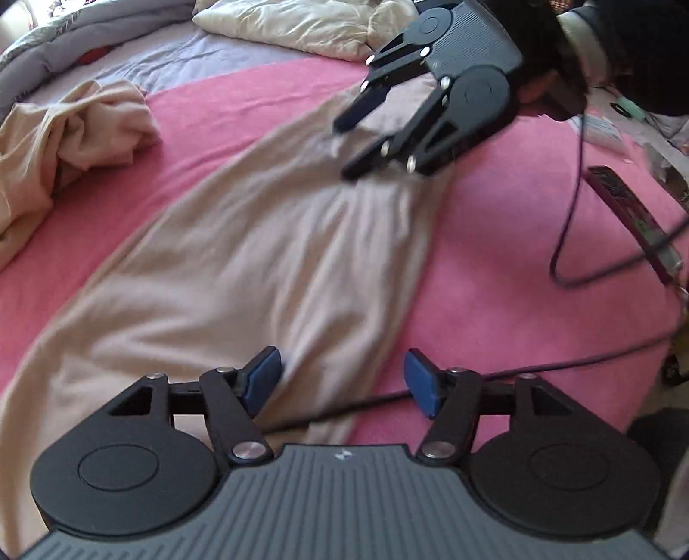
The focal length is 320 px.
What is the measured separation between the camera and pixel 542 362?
0.493 feet

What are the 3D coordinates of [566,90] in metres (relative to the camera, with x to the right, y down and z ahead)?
(0.125, -0.108, 0.127)

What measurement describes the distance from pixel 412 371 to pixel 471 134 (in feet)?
0.36

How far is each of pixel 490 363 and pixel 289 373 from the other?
0.10 meters

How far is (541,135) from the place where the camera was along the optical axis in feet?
1.00

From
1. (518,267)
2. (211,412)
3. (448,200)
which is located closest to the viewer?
(211,412)

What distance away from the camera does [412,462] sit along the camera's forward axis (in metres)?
0.06

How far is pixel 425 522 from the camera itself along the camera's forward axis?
0.126ft

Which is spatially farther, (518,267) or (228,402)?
(518,267)

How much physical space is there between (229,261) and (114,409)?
12.3 centimetres

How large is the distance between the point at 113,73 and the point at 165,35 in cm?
20.9

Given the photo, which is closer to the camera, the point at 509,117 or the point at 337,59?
the point at 509,117

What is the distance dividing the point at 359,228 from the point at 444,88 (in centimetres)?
9.9

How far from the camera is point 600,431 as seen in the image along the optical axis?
51mm

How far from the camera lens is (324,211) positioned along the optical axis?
20.5cm

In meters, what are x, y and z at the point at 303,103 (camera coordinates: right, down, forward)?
(-0.044, -0.181, 0.292)

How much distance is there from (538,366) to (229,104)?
1.165ft

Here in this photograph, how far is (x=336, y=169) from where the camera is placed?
22.9 centimetres

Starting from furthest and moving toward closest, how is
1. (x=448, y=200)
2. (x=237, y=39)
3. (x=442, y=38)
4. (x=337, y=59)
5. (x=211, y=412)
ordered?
(x=237, y=39), (x=337, y=59), (x=448, y=200), (x=442, y=38), (x=211, y=412)

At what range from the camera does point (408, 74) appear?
0.574ft

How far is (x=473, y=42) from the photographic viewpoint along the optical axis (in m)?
0.13

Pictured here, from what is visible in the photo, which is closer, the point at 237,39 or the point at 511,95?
the point at 511,95

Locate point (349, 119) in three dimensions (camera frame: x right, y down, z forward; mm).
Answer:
(2, -116, 212)
